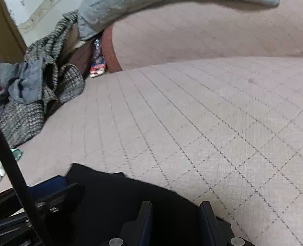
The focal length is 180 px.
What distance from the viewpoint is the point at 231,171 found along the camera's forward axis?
7.15 inches

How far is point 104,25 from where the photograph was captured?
0.622 m

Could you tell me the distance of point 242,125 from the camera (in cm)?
22.7

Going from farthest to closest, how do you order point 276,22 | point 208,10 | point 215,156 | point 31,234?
point 208,10 > point 276,22 > point 215,156 > point 31,234

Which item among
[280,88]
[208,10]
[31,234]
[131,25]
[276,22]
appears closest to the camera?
[31,234]

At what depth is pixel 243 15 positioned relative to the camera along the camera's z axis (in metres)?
0.375

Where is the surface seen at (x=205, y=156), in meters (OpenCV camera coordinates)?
(0.064, 0.038, 0.211)

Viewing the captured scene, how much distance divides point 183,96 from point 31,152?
1.316 feet

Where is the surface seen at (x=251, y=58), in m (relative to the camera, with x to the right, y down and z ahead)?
(0.229, -0.166, 0.384)

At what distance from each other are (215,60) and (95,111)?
0.314m

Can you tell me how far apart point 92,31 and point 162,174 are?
0.653m

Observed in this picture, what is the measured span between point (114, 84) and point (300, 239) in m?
0.521

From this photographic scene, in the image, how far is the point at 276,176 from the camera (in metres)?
0.155

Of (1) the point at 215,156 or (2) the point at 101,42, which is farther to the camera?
(2) the point at 101,42

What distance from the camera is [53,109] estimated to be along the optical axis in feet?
1.862

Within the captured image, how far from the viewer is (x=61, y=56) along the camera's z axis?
2.049ft

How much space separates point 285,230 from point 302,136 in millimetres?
126

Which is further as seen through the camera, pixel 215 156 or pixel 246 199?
pixel 215 156

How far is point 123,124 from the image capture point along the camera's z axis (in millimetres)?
330

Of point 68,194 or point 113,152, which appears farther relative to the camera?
point 113,152

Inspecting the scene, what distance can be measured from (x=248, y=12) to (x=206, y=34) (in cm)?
13.2

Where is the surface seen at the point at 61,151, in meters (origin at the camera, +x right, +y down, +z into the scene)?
(-0.188, 0.050, 0.350)

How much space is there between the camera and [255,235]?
4.74 inches
